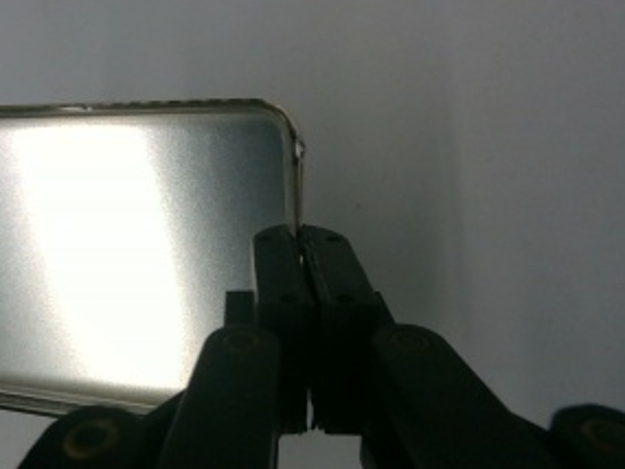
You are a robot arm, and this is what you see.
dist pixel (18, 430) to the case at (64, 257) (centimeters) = 20.2
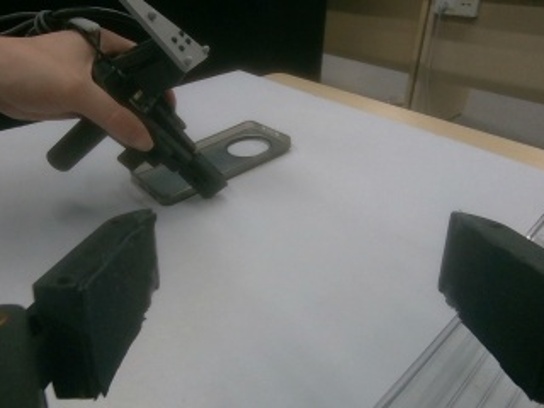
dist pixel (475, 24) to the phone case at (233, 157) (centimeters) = 147.5
